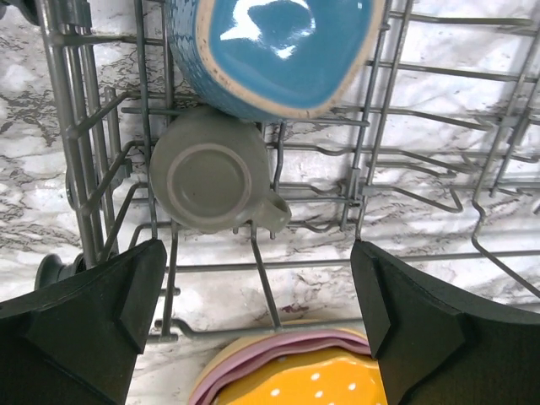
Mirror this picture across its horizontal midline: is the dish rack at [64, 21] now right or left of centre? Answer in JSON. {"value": "left"}
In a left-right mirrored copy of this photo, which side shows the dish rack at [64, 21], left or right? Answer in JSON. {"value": "right"}
